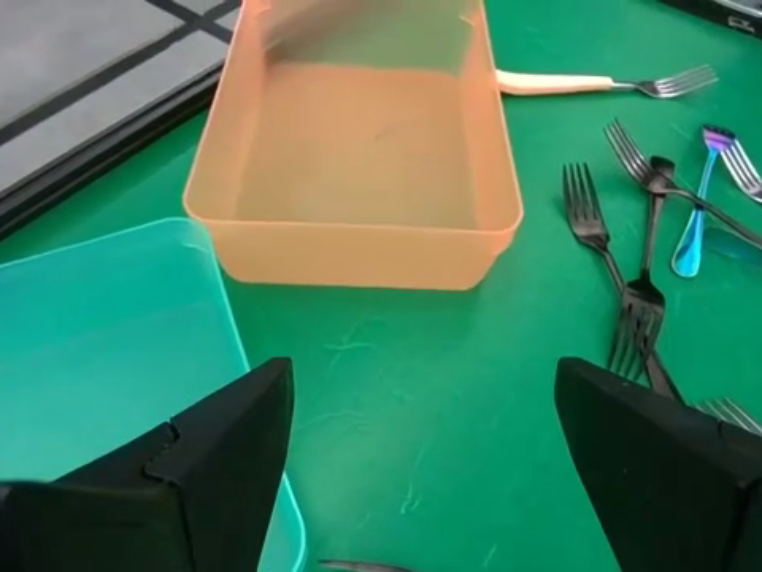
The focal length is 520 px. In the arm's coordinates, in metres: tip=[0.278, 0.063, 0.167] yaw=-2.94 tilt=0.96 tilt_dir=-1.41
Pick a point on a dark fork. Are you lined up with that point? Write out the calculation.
Dark fork: at (583, 207)
Where the gripper would land if it went straight down: (378, 530)
Error right in the image: about 0.148 m
Error up in the image: about 0.215 m
Image right, in the arm's axes = (cos(yaw), sin(yaw)) = (cos(-2.94), sin(-2.94)) = (-0.980, -0.200)
Image up, in the arm's axes = (-sin(yaw), cos(yaw)) = (0.200, -0.980)
Move = error right * image right + error up * image up = 0.148 * (-0.980, -0.200) + 0.215 * (0.200, -0.980) = (-0.102, -0.240) m
Goal = tip + move = (0.278, 0.063) + (-0.102, -0.240) = (0.176, -0.177) m
Distance to move = sqrt((-0.102)^2 + (-0.240)^2) = 0.261 m
Lined up (within 0.02 m)? 0.261 >= 0.02, so no
